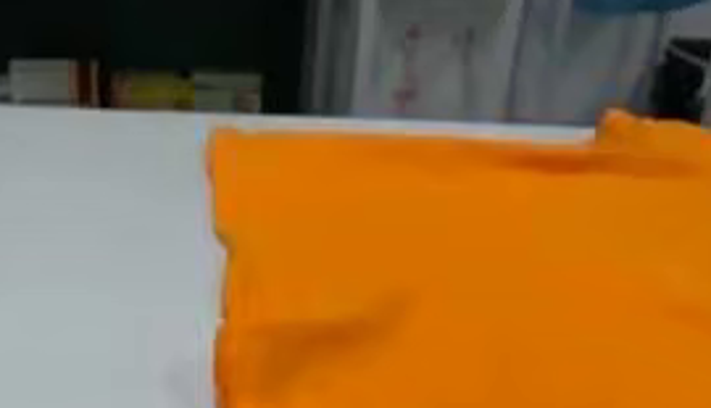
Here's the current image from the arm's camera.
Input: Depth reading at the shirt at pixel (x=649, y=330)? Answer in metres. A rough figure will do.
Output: 0.44
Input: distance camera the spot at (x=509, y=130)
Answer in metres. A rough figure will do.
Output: 0.77
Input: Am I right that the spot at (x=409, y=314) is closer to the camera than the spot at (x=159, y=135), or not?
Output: Yes
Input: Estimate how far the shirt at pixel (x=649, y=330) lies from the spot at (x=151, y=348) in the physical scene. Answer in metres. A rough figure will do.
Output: 0.24
